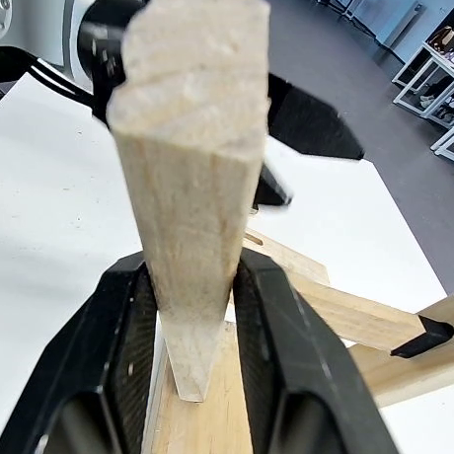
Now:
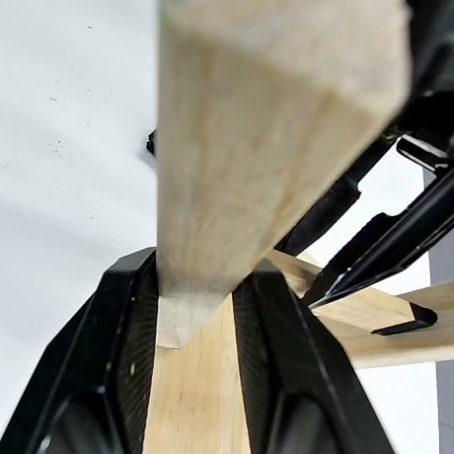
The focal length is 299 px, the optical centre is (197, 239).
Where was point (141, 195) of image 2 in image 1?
hidden
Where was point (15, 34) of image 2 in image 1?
[25, 149]
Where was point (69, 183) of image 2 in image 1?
[95, 247]
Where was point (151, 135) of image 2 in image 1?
hidden
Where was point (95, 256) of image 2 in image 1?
hidden
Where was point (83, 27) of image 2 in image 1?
[75, 134]
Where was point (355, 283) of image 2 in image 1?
moved
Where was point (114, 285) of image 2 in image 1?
on the gripper
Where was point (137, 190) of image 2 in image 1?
hidden
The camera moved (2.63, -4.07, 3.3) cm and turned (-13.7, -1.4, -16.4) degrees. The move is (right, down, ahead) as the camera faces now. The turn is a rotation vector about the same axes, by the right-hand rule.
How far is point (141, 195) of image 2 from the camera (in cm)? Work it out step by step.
In image 1: hidden, so can't triangulate
Depth: about 28.2 cm
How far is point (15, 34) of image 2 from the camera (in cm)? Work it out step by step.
In image 1: (25, 149)
Lens distortion: small
Without the rotation = (25, 149) rotated by (13.7, 1.4, 16.4) degrees = (60, 14)
Parallax in x = 60 - 15 = 45 px
Pixels from centre = 60 - 197 = -137 px
Depth = (focal length * move right - pixels from centre * move ahead) / parallax = (299 * 2.63 - (-137) * 3.3) / 45 = (786.37 - (-452.1)) / 45 = 1238.47 / 45 = 27.5 cm
